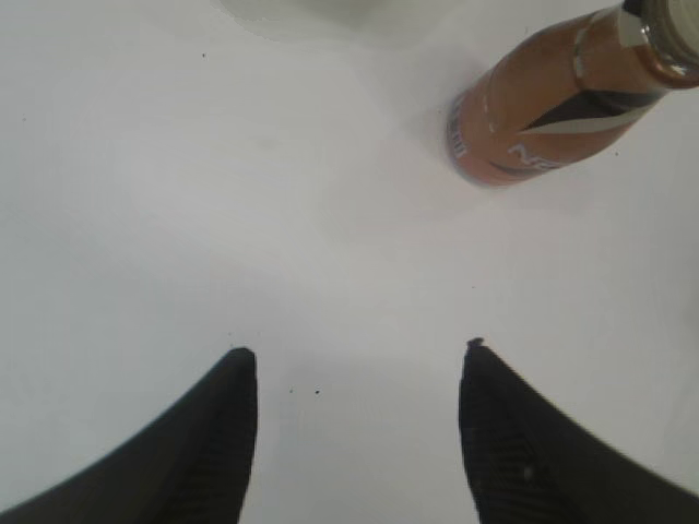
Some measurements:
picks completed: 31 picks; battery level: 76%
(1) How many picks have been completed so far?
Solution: 31 picks have been completed.
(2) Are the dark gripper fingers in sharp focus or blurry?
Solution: They look blurry.
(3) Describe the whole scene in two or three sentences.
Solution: A mostly bare white surface is seen from above, with a brown container bearing dark and pale markings at the upper right. Part of a pale object shows at the top edge. Two dark gripper fingers reach in from the bottom corners.
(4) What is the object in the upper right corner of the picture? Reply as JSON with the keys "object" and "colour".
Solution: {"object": "bottle", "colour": "brown"}
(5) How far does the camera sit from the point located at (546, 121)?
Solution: 20.5 centimetres
